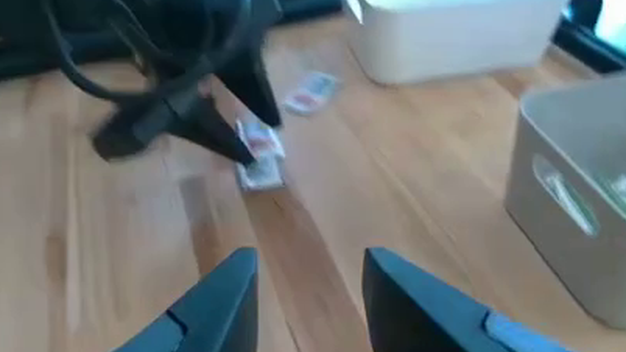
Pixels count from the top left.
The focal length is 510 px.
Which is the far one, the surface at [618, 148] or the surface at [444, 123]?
surface at [444, 123]
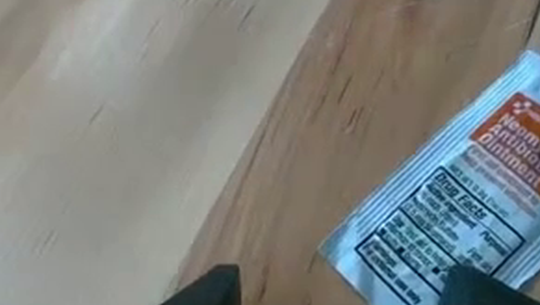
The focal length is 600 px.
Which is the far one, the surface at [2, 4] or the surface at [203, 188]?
surface at [2, 4]
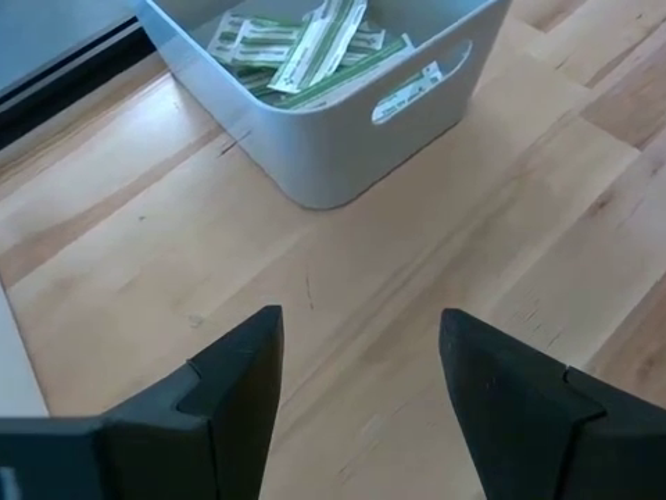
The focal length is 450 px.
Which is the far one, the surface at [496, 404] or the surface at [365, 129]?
surface at [365, 129]
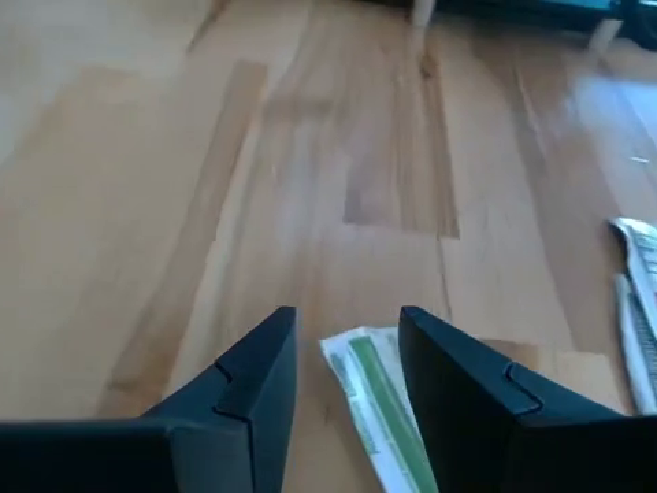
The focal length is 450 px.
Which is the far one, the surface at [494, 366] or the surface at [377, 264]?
surface at [377, 264]
